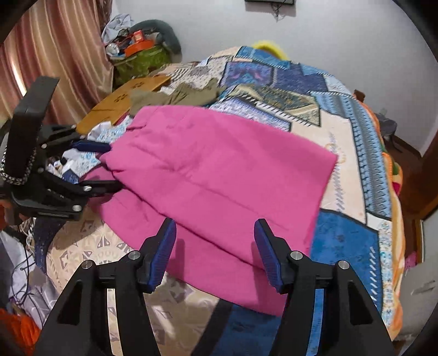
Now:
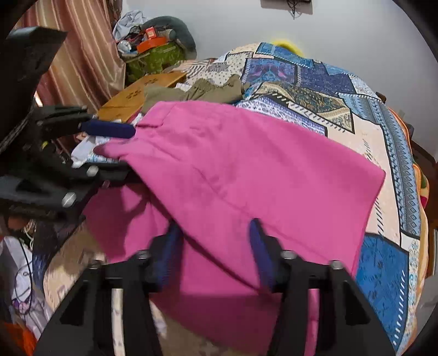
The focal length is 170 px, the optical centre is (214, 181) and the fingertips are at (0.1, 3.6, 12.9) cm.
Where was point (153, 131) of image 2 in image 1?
[138, 132]
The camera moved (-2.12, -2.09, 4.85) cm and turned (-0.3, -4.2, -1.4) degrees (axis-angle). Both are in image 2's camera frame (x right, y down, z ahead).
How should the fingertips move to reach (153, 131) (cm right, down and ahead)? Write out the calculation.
In image 1: (138, 132)
Lens distortion: too large to triangulate
Estimated depth ≈ 19.2 cm
Right of the camera ≈ -7.5 cm
Down from the camera ≈ -6.2 cm
From the fingertips = (right, down, depth) - fingertips = (-7.5, -6.2, 19.2) - (0.1, 3.6, 12.9) = (-7.6, -9.8, 6.3) cm
Between the fingers? no
